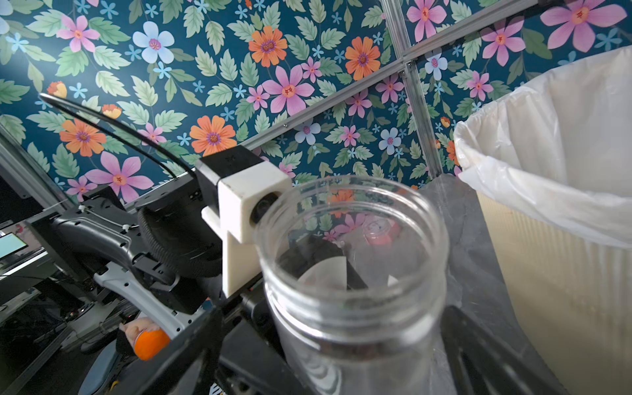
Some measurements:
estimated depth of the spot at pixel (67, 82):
52.7 centimeters
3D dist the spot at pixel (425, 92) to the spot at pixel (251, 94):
54.3 centimeters
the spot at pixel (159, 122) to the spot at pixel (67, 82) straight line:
19.1 centimeters
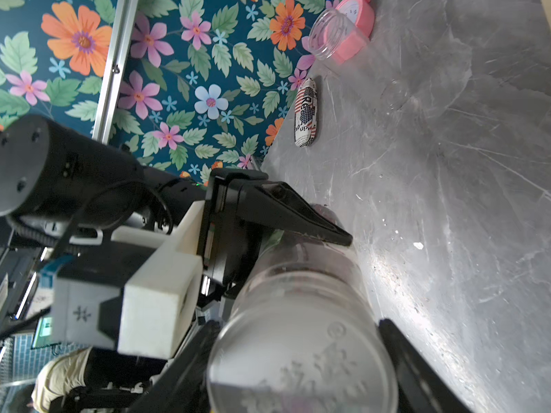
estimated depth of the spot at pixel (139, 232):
13.5 centimeters
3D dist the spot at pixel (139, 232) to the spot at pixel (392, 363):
13.3 centimeters
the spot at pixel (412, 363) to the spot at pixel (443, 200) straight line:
29.7 centimeters
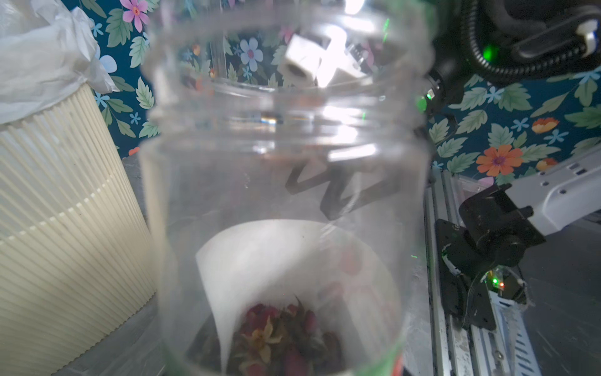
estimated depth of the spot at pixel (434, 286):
36.8 centimeters
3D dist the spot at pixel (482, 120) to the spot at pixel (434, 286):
42.0 centimeters
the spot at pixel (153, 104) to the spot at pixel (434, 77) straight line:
64.6 centimeters
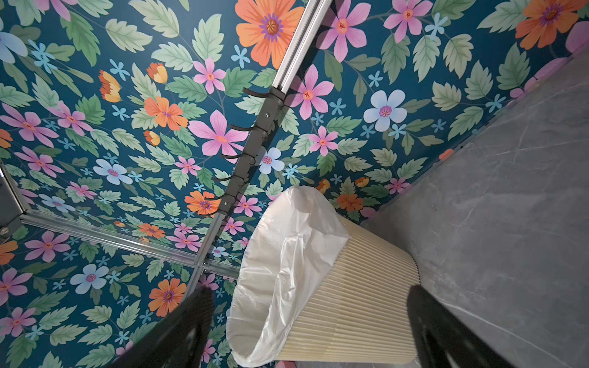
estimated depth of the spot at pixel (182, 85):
41.3 centimeters
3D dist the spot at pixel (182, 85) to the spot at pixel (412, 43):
43.8 centimeters
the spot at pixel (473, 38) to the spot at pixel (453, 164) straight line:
22.0 centimeters
